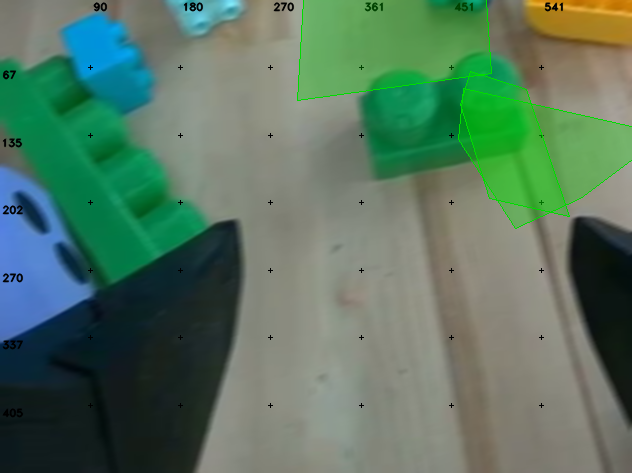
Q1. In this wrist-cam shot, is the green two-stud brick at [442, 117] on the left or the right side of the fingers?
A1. I'm going with right.

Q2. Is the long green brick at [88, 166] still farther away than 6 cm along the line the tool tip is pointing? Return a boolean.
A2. True

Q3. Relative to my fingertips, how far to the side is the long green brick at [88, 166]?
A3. 11.6 cm to the left.

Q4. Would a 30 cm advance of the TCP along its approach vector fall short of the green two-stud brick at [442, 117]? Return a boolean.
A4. False

